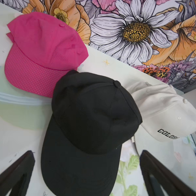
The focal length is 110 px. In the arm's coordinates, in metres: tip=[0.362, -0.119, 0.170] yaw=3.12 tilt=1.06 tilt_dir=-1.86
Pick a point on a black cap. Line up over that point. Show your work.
Black cap: at (87, 127)
Where the gripper would land: (57, 161)
Gap right in the picture ≈ 0.032 m
Gap up in the picture ≈ 0.046 m
Picture right, in the arm's axes = (cos(yaw), sin(yaw)) = (cos(3.12), sin(3.12)) = (-1.000, 0.022)
Picture up, in the arm's axes = (-sin(yaw), cos(yaw)) = (-0.022, -1.000)
Move = gap right × picture right + gap up × picture up = 0.032 × (-1.000, 0.022) + 0.046 × (-0.022, -1.000) = (-0.033, -0.045) m
Goal = tip + move = (0.362, -0.119) + (-0.033, -0.045) = (0.329, -0.164) m
Length of the move = √((-0.033)² + (-0.045)²) = 0.056 m
Lined up already (within 0.02 m)? 0.056 ≥ 0.02, so no
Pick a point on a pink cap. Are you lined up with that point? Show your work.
Pink cap: at (44, 50)
Where the gripper would land: (57, 161)
Gap right in the picture ≈ -0.064 m
Gap up in the picture ≈ 0.214 m
Picture right, in the arm's axes = (cos(yaw), sin(yaw)) = (cos(3.12), sin(3.12)) = (-1.000, 0.022)
Picture up, in the arm's axes = (-sin(yaw), cos(yaw)) = (-0.022, -1.000)
Move = gap right × picture right + gap up × picture up = -0.064 × (-1.000, 0.022) + 0.214 × (-0.022, -1.000) = (0.059, -0.215) m
Goal = tip + move = (0.362, -0.119) + (0.059, -0.215) = (0.421, -0.334) m
Length of the move = √(0.059² + (-0.215)²) = 0.223 m
Lined up (within 0.02 m)? 0.223 ≥ 0.02, so no
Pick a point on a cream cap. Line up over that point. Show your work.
Cream cap: at (163, 111)
Where the gripper would land: (57, 161)
Gap right in the picture ≈ 0.261 m
Gap up in the picture ≈ 0.110 m
Picture right, in the arm's axes = (cos(yaw), sin(yaw)) = (cos(3.12), sin(3.12)) = (-1.000, 0.022)
Picture up, in the arm's axes = (-sin(yaw), cos(yaw)) = (-0.022, -1.000)
Move = gap right × picture right + gap up × picture up = 0.261 × (-1.000, 0.022) + 0.110 × (-0.022, -1.000) = (-0.263, -0.104) m
Goal = tip + move = (0.362, -0.119) + (-0.263, -0.104) = (0.099, -0.223) m
Length of the move = √((-0.263)² + (-0.104)²) = 0.283 m
Lined up already (within 0.02 m)? 0.283 ≥ 0.02, so no
